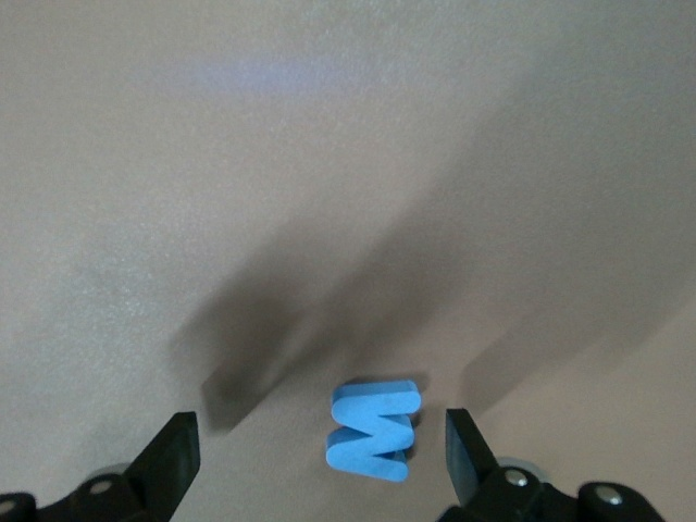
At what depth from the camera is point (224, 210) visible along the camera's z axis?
0.136m

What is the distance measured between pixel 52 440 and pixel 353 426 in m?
0.111

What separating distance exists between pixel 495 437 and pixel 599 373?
46 millimetres

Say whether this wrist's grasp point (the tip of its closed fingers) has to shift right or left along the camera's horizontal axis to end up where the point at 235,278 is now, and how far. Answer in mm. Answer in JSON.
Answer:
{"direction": "left", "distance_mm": 28}

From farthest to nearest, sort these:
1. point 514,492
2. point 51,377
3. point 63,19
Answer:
point 51,377 > point 63,19 > point 514,492

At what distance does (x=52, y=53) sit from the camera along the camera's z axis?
4.82 inches

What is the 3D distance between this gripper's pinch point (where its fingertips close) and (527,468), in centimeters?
8.5

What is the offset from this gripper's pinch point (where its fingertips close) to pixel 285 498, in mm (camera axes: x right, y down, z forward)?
(-15, 33, 1)

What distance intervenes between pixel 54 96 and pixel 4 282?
0.208 feet

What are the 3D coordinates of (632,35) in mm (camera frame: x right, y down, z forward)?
(87, -70, 129)

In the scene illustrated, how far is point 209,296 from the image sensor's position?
0.143m

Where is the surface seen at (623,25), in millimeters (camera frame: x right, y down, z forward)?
(84, -73, 128)

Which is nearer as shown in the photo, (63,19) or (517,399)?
(63,19)

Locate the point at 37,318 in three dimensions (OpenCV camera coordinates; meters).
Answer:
(-0.107, 0.019, 0.142)

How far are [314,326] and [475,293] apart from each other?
58mm

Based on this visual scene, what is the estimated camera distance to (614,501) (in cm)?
9.2

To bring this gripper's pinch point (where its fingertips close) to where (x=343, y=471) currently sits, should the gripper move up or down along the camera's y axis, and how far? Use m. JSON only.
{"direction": "down", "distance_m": 0.022}

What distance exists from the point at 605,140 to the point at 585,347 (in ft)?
0.242

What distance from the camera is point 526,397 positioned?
0.159 metres

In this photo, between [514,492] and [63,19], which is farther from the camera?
[63,19]

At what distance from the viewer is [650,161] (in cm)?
13.9

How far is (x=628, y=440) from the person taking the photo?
0.166 metres

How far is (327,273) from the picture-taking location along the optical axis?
0.469 ft

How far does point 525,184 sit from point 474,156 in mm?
20

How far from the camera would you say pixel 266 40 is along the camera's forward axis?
12.4 centimetres

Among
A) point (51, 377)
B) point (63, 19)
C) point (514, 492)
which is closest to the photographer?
point (514, 492)
